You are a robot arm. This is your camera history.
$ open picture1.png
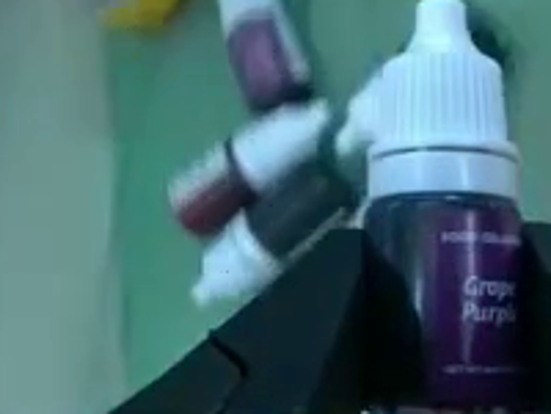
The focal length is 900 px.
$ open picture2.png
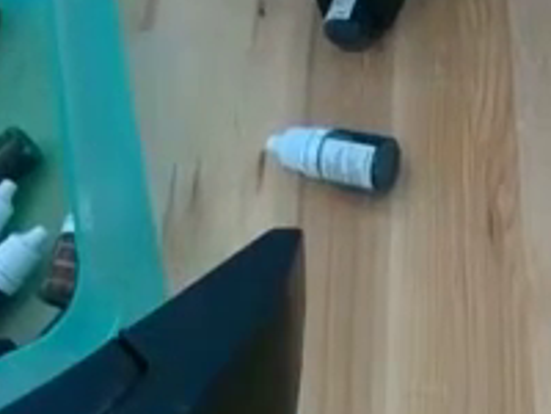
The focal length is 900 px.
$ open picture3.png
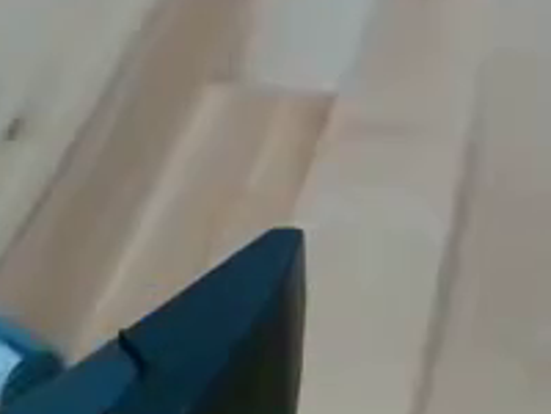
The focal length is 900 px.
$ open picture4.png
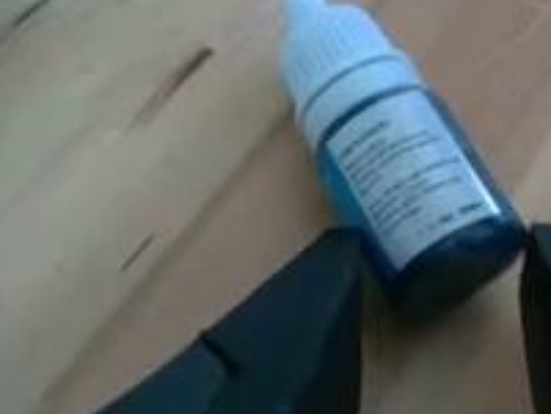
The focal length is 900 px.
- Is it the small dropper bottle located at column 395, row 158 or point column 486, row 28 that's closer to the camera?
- That would be the small dropper bottle located at column 395, row 158.
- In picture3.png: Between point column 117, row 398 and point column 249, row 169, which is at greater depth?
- Point column 249, row 169 is deeper.
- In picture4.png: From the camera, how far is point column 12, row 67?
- Roughly 134 millimetres from the viewpoint.
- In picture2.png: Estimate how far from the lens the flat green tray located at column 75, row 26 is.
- Roughly 332 millimetres from the viewpoint.
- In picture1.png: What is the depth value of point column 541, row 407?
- It's about 94 millimetres away.
